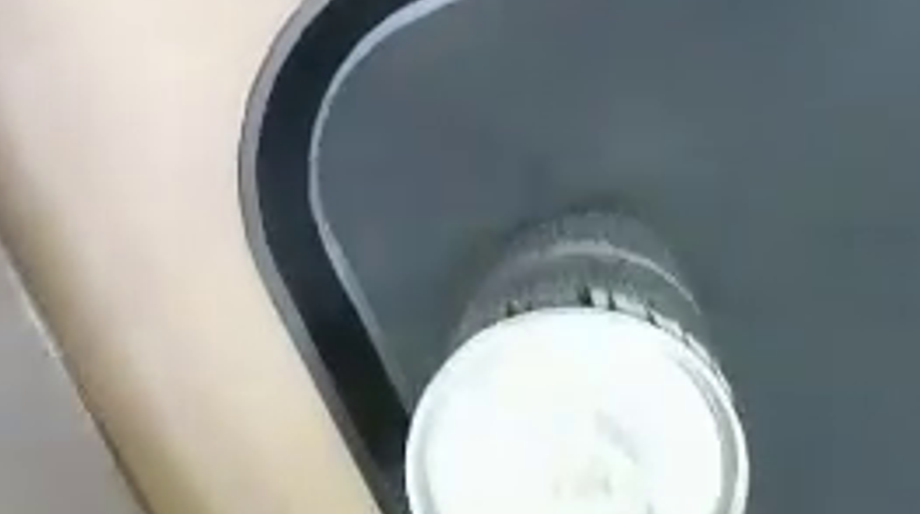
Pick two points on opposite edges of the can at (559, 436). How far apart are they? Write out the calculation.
Actual span: about 5.1 cm
Edges: (409, 487), (727, 381)
Apparent span = sqrt((727 - 409)^2 + (487 - 381)^2) = 335 px
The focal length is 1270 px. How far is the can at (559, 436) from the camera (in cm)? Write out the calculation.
Depth = focal length * actual span / apparent span = 1270 * 5.1 / 335 = 19.3 cm
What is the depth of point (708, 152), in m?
0.29
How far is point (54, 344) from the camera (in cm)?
31.2
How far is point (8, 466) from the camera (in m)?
0.33
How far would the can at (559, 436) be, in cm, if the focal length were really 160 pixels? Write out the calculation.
Depth = focal length * actual span / apparent span = 160 * 5.1 / 335 = 2.4 cm
